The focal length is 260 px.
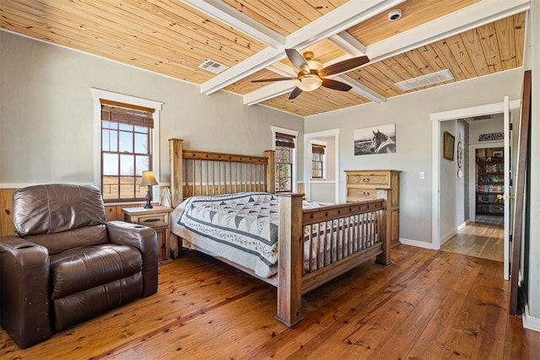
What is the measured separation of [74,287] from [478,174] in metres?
9.59

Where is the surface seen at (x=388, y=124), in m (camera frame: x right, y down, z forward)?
(2.13, -1.00, 4.66)

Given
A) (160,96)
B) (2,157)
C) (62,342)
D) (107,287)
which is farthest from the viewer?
(160,96)

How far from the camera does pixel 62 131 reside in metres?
3.00

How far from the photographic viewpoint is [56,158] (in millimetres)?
2955

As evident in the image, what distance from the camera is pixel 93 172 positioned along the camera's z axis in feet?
10.5

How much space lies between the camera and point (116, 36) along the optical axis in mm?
2746

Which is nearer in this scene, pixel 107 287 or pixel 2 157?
pixel 107 287

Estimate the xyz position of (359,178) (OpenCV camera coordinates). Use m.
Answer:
(1.57, -0.03, 4.59)

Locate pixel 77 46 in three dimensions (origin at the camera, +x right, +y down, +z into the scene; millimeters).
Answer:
(-2216, -1532, 2982)

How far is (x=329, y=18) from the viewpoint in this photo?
2.30 m

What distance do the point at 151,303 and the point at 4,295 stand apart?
99 centimetres

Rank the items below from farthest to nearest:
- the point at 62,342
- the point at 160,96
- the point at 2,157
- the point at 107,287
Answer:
the point at 160,96 → the point at 2,157 → the point at 107,287 → the point at 62,342

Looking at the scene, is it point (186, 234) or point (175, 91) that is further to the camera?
point (175, 91)

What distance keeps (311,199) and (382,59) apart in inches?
158

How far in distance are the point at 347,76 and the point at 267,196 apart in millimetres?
2182

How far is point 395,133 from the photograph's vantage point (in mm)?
4570

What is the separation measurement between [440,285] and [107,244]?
3.42 meters

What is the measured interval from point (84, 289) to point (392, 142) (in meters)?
4.69

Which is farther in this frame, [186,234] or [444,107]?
[444,107]

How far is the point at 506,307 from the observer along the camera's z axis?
2.24 meters

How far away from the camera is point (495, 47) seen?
2857 millimetres

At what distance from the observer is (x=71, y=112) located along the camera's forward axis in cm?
305
